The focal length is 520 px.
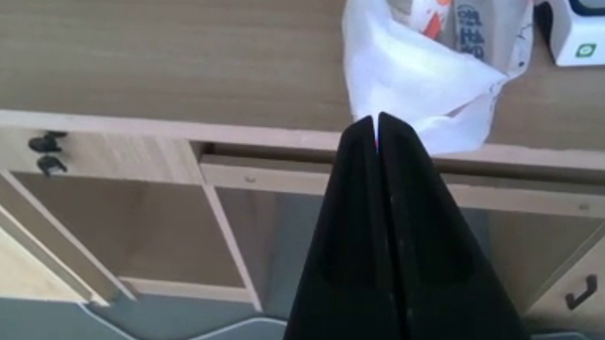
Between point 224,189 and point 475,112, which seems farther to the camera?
point 224,189

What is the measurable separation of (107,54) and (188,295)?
0.720 meters

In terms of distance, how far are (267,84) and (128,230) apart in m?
0.693

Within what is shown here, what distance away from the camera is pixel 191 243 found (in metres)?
1.126

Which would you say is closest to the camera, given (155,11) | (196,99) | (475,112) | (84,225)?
(475,112)

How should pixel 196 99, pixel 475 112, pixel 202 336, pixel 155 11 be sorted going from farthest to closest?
pixel 202 336 → pixel 155 11 → pixel 196 99 → pixel 475 112

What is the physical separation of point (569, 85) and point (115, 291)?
3.293 ft

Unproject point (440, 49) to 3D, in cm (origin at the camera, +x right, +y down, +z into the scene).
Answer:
(10.6, -9.3, 39.0)

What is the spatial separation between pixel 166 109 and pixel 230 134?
0.227 feet

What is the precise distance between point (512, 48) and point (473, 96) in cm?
7.3

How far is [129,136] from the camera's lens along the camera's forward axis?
0.568 metres

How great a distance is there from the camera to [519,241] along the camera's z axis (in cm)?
98.9

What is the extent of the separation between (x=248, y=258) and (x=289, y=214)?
1.159ft

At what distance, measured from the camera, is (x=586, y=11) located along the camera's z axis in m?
0.490

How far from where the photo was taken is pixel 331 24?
1.880ft

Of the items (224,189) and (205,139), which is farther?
(224,189)

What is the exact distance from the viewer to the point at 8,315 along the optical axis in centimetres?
118.9

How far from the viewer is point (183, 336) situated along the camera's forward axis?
44.99 inches

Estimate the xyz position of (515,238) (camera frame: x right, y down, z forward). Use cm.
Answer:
(42.5, 13.6, 101.2)

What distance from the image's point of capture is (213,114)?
1.677 feet

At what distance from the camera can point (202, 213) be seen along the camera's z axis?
1.163 meters

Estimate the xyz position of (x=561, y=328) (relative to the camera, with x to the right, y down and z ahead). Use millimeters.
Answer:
(560, 342, 1097)
